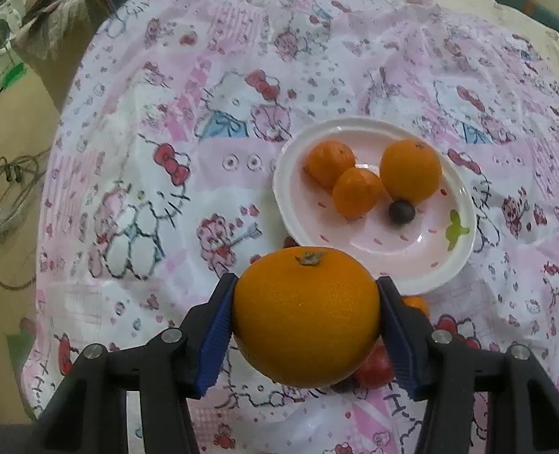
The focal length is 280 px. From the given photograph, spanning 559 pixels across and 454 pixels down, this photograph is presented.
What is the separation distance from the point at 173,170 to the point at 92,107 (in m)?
0.18

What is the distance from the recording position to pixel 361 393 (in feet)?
0.59

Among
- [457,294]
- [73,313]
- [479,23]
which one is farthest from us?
[479,23]

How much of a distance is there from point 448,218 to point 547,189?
20.8 cm

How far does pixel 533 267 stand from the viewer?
0.22 meters

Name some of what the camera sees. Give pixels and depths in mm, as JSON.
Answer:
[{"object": "cloth", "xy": [194, 106], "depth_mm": 289}, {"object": "orange", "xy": [307, 317], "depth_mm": 89}, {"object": "plate", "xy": [437, 277], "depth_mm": 201}]

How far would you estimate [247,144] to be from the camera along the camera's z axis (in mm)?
269

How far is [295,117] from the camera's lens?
29.1 centimetres

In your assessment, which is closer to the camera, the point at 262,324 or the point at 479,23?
the point at 262,324

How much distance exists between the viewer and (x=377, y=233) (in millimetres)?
246

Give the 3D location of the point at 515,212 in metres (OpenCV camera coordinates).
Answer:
(0.277, -0.013, 0.249)

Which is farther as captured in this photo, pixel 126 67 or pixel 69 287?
pixel 126 67

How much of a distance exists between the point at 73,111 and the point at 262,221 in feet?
0.93

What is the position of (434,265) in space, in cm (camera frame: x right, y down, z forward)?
(13.2, 3.5, 21.6)

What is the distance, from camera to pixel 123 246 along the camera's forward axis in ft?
0.65

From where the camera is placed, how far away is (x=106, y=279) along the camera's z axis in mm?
191

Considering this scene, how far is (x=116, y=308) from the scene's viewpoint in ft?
0.60

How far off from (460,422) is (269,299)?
70mm
